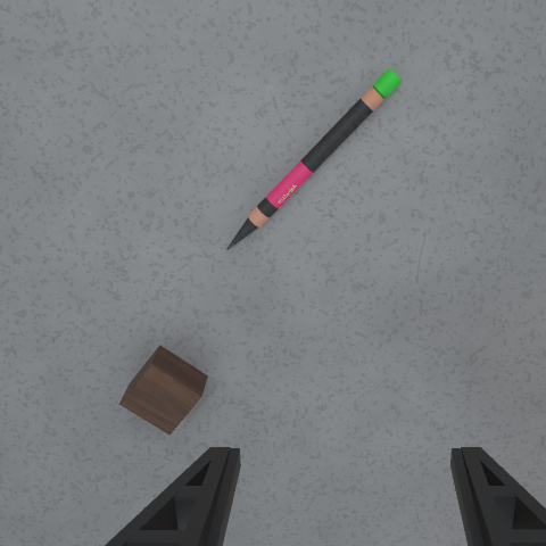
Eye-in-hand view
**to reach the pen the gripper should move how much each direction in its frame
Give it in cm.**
Left 1.3 centimeters / up 1.9 centimeters / forward 20.9 centimeters.

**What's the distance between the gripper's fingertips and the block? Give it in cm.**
23.3 centimeters.

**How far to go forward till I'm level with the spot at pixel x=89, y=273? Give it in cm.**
21.1 centimeters.

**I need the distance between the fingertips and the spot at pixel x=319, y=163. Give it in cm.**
21.1 centimeters.

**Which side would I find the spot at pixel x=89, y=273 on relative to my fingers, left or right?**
Left.

